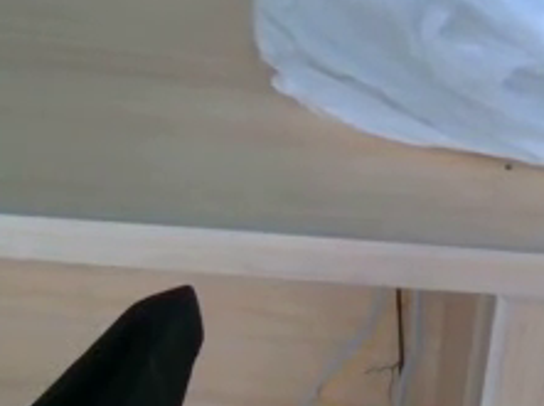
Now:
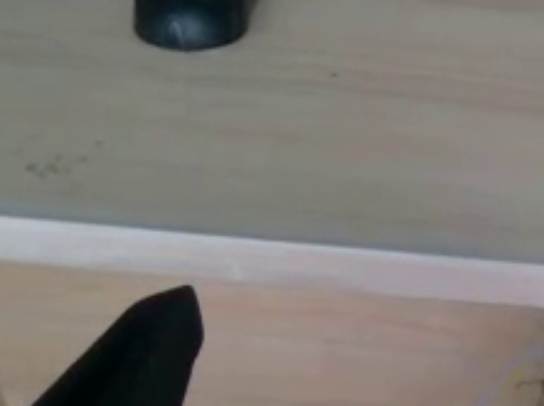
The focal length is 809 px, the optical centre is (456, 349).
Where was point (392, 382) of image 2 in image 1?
[241, 370]
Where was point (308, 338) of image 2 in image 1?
hidden
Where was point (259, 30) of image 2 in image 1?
out of view
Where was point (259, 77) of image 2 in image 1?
out of view
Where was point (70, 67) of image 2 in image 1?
out of view
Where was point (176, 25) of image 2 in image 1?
out of view
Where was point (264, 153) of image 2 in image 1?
out of view
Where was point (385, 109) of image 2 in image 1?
out of view
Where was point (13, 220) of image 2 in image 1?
out of view
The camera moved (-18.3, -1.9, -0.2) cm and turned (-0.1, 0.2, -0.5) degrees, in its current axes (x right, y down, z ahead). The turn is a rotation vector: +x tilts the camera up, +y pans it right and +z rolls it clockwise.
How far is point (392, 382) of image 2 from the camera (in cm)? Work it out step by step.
In image 1: (241, 370)
Lens distortion: small
Without the rotation = (241, 370) rotated by (0.1, -0.2, 0.5) degrees = (238, 367)
Disparity in x = 238 - 392 = -154 px
Pixels from centre = 238 - 456 = -218 px
Depth = (focal length * move right - pixels from centre * move ahead) / disparity = (809 * (-18.3) - (-218) * (-0.2)) / (-154) = (-14804.7 - 43.6) / (-154) = -14848.3 / (-154) = 96.4 cm
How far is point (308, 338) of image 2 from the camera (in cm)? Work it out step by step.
In image 1: hidden, so can't triangulate
Depth ~ 91.5 cm
